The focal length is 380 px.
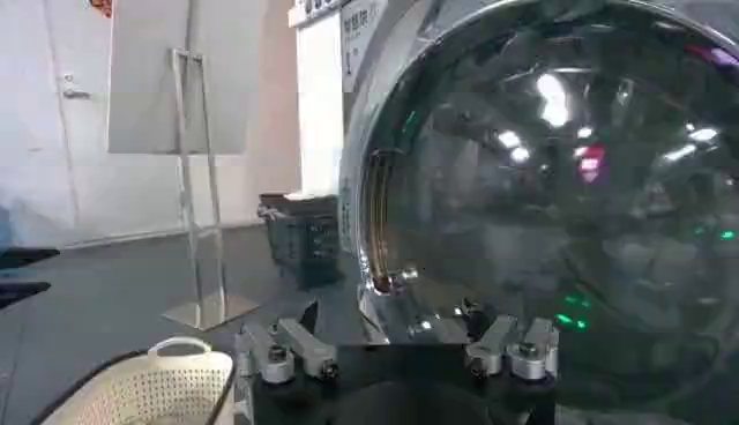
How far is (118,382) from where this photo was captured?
713 mm

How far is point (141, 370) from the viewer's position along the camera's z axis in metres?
0.747

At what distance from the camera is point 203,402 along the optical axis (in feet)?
2.552
